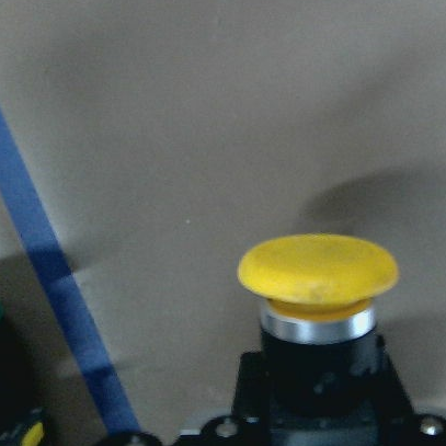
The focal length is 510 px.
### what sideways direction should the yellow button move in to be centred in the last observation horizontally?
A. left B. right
A

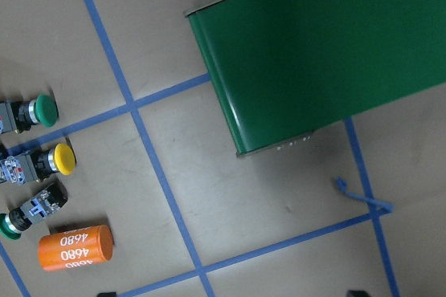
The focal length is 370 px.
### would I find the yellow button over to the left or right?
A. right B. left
B

